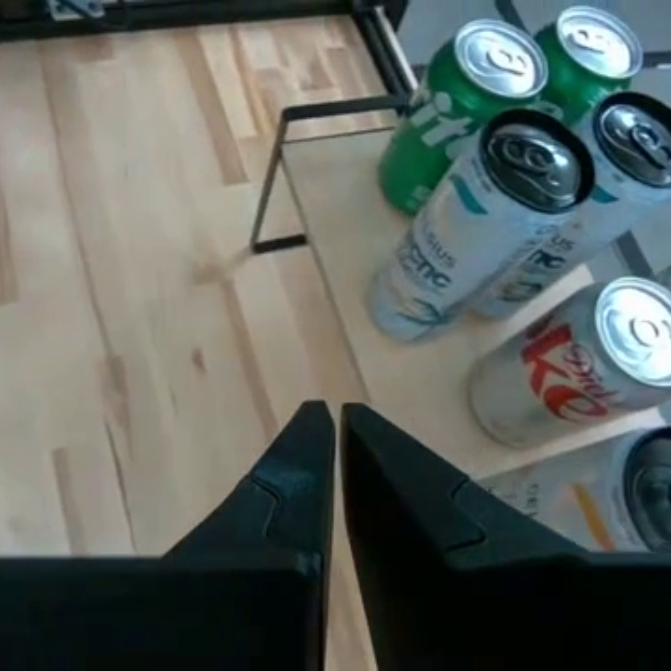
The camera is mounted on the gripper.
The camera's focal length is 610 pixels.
> Say someone nudges the silver can at (515, 185) straight away from the middle of the picture. Would it slide left or right?
right
> Would the silver can at (515, 185) appear on the right or left if this photo were shown mirrored?
left
> To slide the Diet Coke can at (599, 362) away from the centre of the photo, which side of it should you push on, left or right?
left
